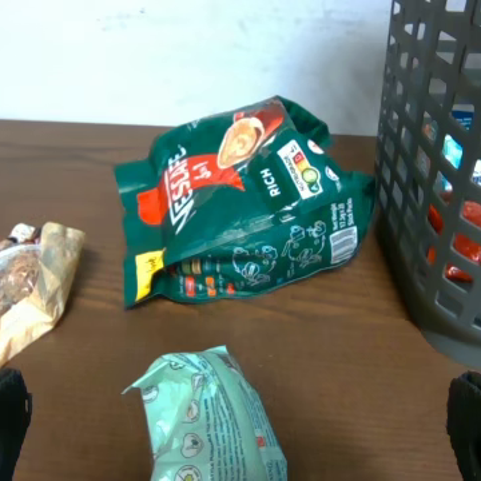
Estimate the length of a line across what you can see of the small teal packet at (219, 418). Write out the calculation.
Real span ≈ 6.0 cm
Edge pixels: (151, 439), (263, 406)
Span in pixels = √((263 - 151)² + (439 - 406)²) = 117 px
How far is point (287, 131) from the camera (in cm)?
33.3
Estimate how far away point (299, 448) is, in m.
0.25
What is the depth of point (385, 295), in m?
0.35
